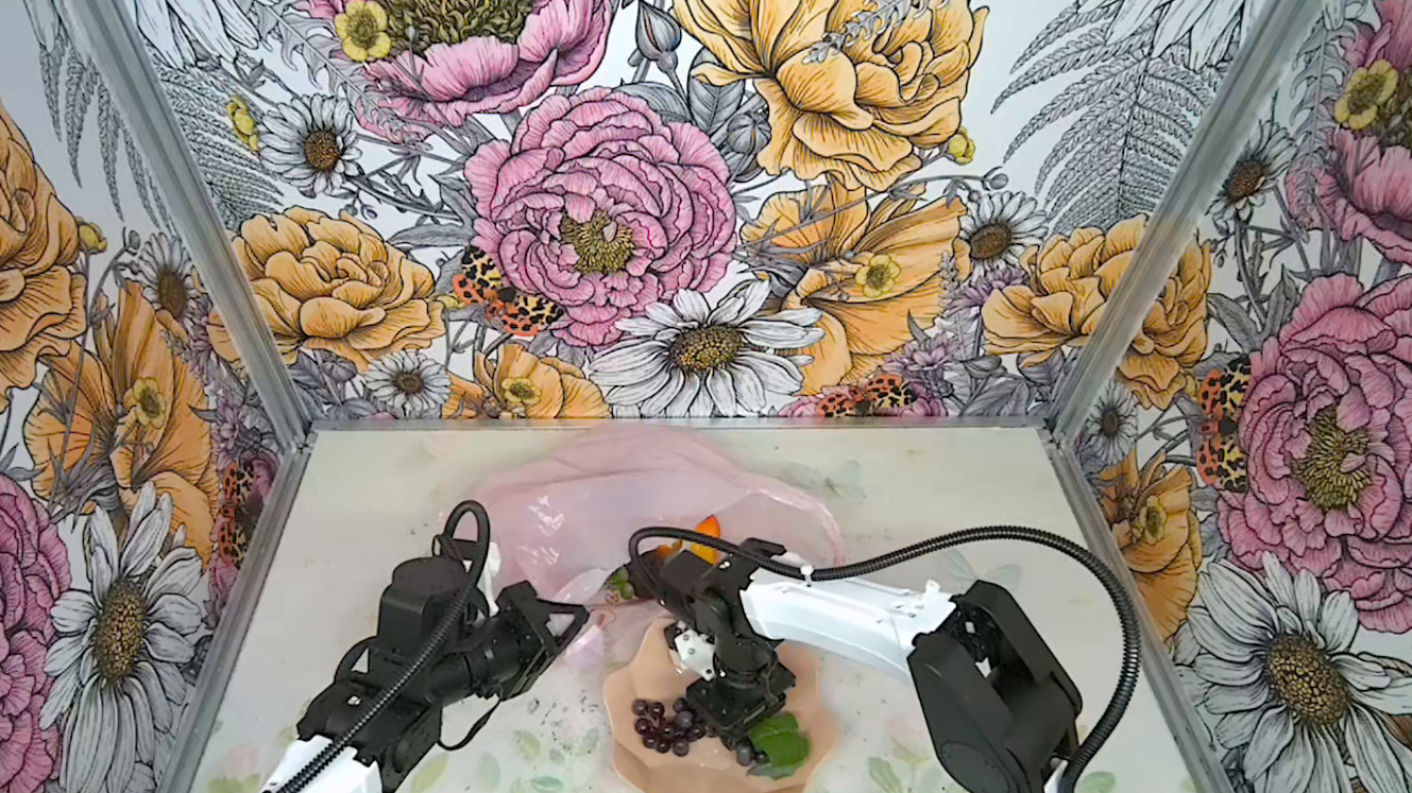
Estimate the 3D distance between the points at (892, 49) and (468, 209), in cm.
52.8
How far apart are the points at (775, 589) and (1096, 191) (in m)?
0.730
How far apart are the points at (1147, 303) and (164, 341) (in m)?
1.253
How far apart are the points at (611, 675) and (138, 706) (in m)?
0.526
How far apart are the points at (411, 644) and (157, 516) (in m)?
0.530
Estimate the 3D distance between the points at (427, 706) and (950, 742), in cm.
38.2
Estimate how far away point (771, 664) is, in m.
0.798
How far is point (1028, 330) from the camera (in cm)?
116.3
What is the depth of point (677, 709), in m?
0.889
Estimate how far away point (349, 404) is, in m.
1.266
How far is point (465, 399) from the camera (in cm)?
125.9
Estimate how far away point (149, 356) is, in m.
0.924
